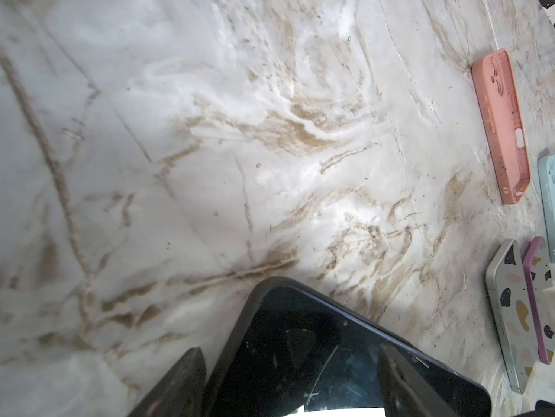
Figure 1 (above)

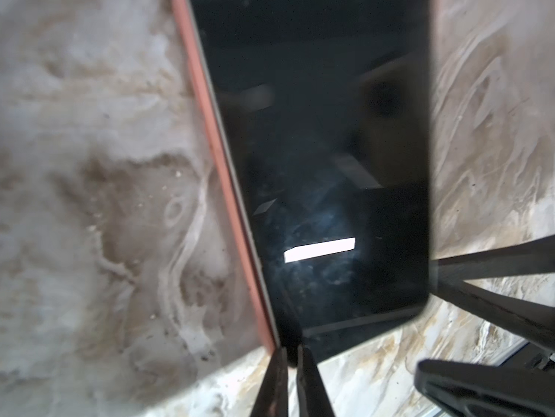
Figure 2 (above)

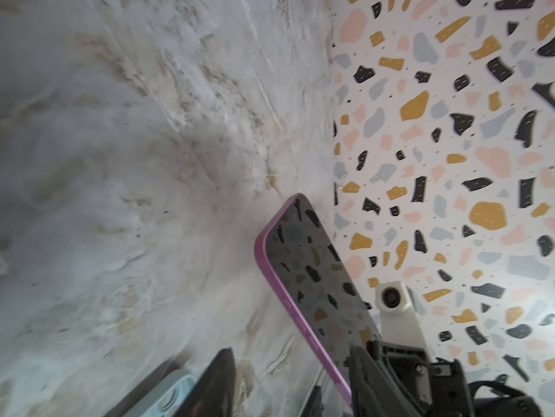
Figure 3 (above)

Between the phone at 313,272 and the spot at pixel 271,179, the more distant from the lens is the spot at pixel 271,179.
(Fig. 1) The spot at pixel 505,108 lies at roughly 27 centimetres from the camera.
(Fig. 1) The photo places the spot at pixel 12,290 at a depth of 8 centimetres.
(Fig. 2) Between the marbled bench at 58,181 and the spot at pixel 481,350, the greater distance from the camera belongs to the spot at pixel 481,350.
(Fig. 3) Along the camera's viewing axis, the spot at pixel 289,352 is 33 centimetres out.
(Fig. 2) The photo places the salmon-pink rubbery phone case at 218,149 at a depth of 8 centimetres.
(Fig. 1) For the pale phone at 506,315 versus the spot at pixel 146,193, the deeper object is the pale phone at 506,315.
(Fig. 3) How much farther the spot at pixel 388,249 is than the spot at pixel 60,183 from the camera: 44 centimetres.
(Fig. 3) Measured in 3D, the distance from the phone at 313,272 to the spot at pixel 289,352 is 23 centimetres.
